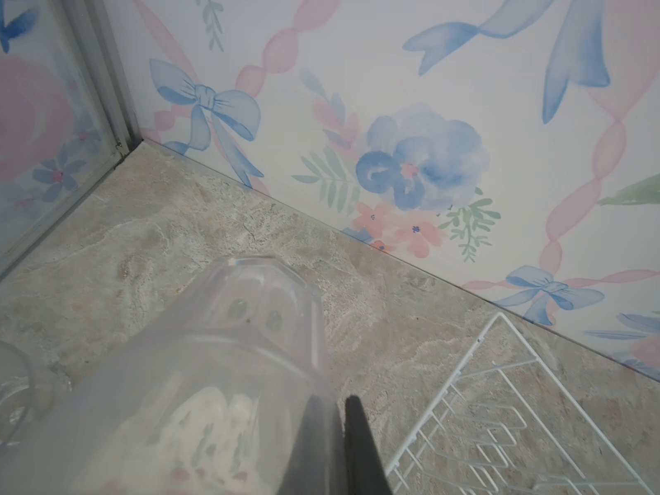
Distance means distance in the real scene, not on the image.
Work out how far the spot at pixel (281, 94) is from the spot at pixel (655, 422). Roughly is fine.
Roughly 79 cm.
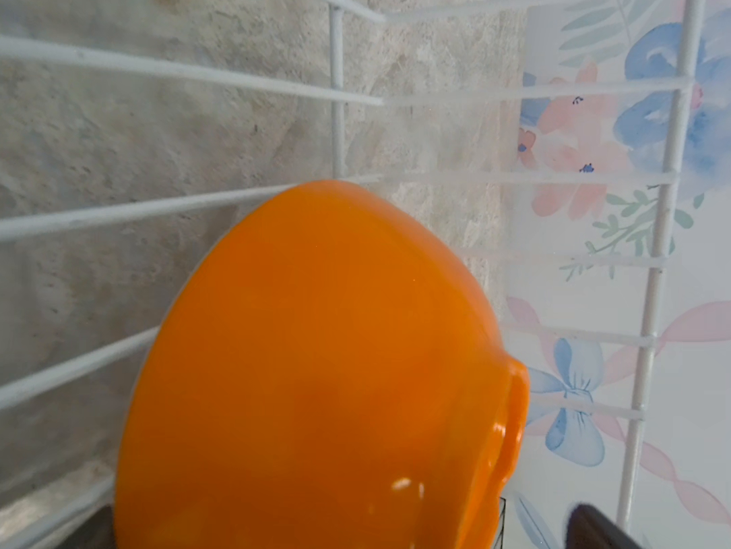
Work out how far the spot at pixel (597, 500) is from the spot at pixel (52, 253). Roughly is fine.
Roughly 60 cm.
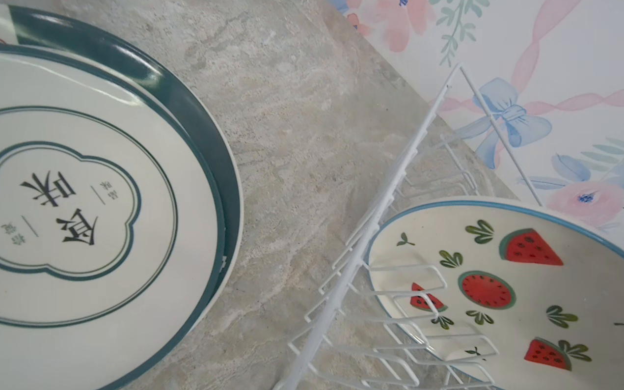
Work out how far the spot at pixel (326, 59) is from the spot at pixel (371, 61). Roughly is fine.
Roughly 9 cm.
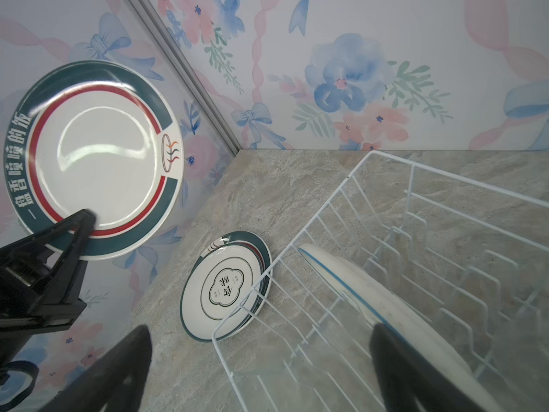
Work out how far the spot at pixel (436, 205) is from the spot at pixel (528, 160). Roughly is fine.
Roughly 14 cm.
